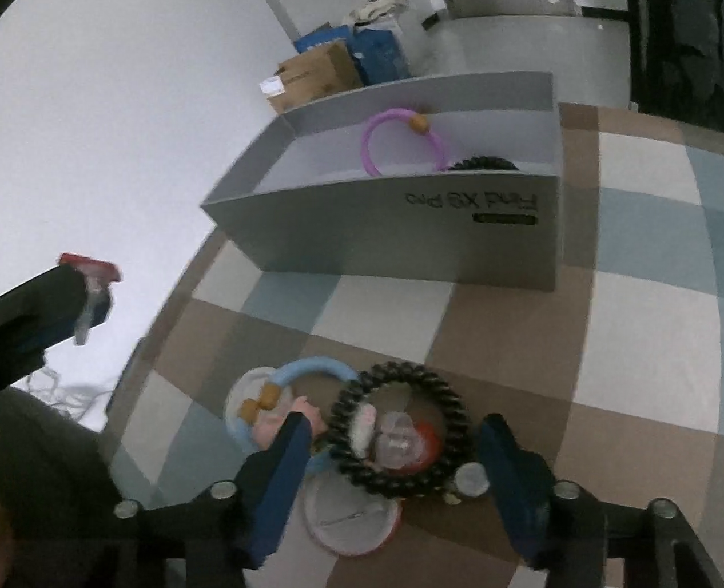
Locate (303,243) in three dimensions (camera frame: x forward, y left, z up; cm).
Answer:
(18.1, 3.0, 2.6)

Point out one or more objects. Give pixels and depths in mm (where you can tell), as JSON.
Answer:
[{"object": "larger black beaded bracelet", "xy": [400, 437]}, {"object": "white round badge", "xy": [353, 523], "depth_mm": 113}, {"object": "light blue bangle", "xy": [296, 383]}]

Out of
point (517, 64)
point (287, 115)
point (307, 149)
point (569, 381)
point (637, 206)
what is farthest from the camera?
point (517, 64)

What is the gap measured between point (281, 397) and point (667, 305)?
0.178 metres

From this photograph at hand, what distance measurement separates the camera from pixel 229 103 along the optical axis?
0.972 metres

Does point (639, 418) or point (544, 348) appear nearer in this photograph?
point (639, 418)

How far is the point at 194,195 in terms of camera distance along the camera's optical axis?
973 millimetres

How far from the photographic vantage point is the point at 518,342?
5.17 inches

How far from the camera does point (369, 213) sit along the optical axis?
142 millimetres

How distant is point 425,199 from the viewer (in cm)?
12.3

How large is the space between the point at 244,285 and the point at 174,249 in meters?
0.892

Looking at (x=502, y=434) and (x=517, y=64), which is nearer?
(x=502, y=434)

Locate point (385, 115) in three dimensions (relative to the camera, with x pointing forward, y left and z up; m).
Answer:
(0.190, -0.011, 0.106)

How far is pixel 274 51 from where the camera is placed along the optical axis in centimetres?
102.9

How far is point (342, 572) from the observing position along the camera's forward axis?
0.345 feet

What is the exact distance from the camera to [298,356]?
0.175m

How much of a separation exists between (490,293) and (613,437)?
8.2 cm

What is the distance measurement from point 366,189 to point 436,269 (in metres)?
0.051
